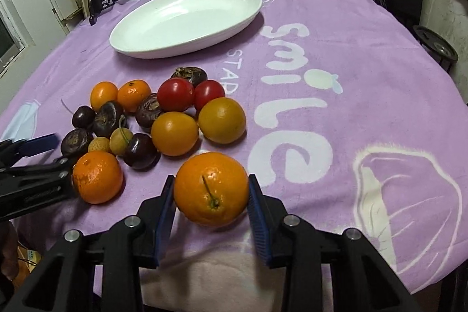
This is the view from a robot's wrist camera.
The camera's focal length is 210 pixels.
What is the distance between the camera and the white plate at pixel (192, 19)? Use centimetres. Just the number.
33.2
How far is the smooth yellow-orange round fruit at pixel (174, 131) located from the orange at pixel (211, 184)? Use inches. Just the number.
2.8
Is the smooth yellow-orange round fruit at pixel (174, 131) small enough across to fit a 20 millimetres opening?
no
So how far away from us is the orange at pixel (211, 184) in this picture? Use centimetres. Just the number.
9.7
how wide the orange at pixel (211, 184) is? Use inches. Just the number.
1.5
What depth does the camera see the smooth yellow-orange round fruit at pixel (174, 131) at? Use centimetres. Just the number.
15.7
